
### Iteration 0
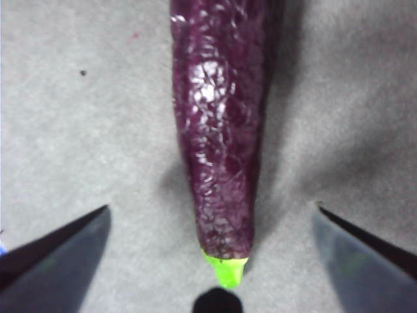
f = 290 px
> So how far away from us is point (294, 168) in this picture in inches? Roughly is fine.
It's 5 in away.
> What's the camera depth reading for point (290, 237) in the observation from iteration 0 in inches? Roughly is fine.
I'd estimate 6 in.

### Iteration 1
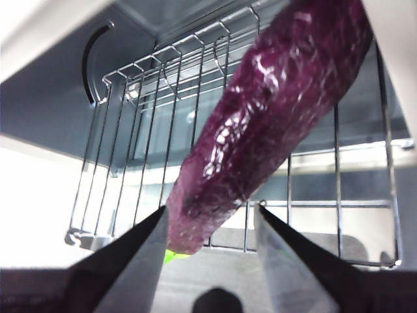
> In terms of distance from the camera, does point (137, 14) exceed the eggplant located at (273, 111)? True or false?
true

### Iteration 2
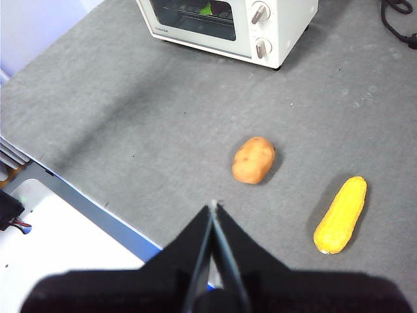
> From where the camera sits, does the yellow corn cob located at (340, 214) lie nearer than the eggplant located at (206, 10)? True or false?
true
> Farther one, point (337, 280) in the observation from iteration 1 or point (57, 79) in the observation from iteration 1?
I think point (57, 79) in the observation from iteration 1.
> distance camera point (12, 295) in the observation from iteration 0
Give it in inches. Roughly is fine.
3 in from the camera.
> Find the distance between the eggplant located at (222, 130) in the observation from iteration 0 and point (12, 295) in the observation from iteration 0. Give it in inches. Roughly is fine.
That's roughly 3 in.
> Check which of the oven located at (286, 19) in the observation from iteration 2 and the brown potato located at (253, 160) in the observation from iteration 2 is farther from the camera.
The oven is the farther one.
